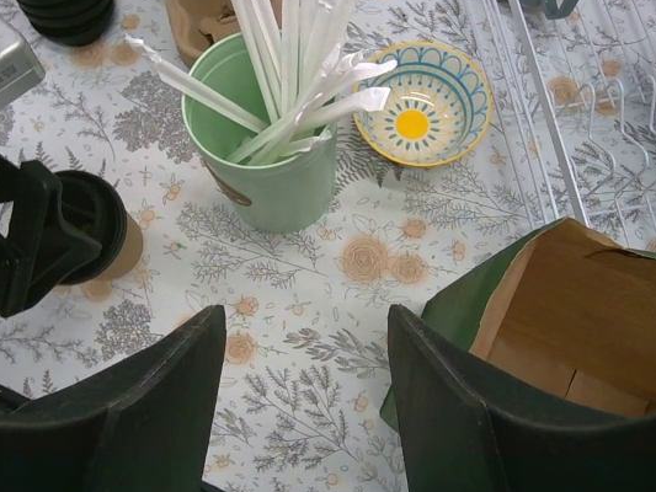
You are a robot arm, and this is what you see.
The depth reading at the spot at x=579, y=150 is 47.9cm.
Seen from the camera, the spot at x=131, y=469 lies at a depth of 7.1cm.
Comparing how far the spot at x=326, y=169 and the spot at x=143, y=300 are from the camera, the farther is the spot at x=143, y=300.
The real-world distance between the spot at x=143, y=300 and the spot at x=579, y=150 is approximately 44.2cm.
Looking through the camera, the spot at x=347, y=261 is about 45.3cm away.
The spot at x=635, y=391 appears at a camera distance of 41.0cm.
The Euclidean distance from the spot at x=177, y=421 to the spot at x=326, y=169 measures 29.3cm.
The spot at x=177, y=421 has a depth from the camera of 9.5cm.
